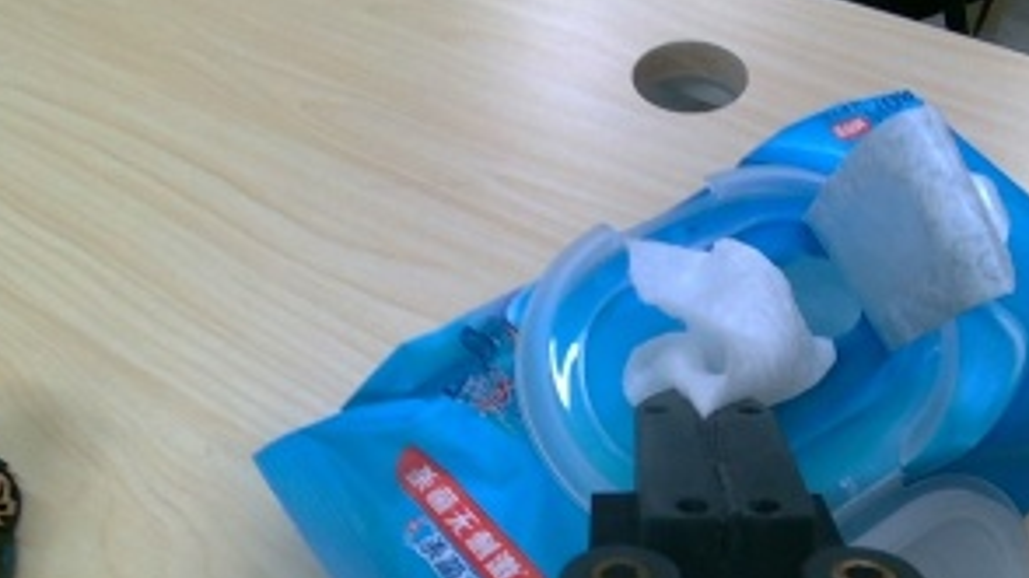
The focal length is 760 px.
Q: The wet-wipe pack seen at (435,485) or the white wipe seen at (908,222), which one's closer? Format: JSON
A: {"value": "white wipe"}
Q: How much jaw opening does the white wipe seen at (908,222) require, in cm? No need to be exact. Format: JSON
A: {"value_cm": 3}
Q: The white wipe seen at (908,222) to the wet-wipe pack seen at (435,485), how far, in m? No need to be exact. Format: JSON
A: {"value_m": 0.12}
